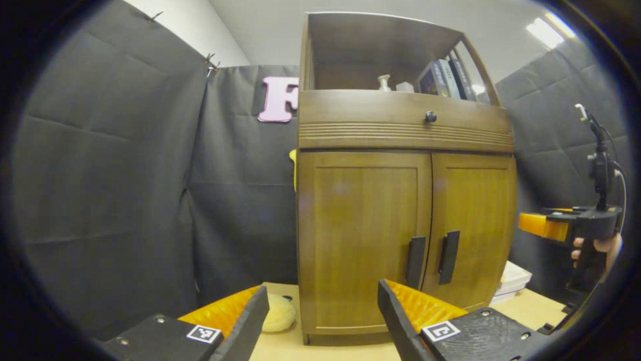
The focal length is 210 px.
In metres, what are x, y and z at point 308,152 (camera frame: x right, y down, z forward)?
(-0.027, -0.069, 0.444)

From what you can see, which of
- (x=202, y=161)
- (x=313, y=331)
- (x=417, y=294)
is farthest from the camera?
(x=202, y=161)

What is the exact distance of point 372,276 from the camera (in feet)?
1.390

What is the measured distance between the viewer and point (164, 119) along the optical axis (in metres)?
0.883

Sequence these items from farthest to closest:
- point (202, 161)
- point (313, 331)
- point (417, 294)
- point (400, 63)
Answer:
point (202, 161)
point (400, 63)
point (313, 331)
point (417, 294)

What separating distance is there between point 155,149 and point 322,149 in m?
0.962

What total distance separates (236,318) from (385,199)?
1.302 feet

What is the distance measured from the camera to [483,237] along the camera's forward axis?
41.4 cm

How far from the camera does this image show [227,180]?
1.237 metres

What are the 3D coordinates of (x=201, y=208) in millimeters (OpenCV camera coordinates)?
(-752, 198, 1161)

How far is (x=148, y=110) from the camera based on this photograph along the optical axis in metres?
0.746

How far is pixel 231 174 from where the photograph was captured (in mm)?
1251

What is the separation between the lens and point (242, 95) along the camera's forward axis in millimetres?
1339

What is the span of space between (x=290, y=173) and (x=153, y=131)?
88.6 centimetres

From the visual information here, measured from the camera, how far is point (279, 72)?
1.425 m

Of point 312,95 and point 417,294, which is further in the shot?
point 312,95

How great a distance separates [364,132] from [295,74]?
1318 mm

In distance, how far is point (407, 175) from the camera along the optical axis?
0.438 meters

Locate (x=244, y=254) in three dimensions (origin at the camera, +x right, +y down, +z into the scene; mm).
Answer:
(-497, 547, 1218)

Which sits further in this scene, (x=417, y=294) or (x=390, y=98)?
(x=390, y=98)

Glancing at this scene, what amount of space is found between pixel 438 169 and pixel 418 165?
0.167 ft

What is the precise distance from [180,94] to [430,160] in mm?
1353

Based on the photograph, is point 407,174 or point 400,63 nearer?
point 407,174
